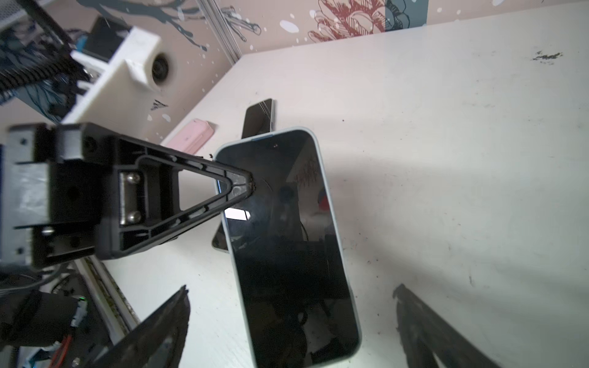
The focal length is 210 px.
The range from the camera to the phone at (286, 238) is 0.138m.
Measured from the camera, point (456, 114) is 0.299m away.
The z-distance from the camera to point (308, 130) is 0.142m.
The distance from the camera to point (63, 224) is 0.102m.
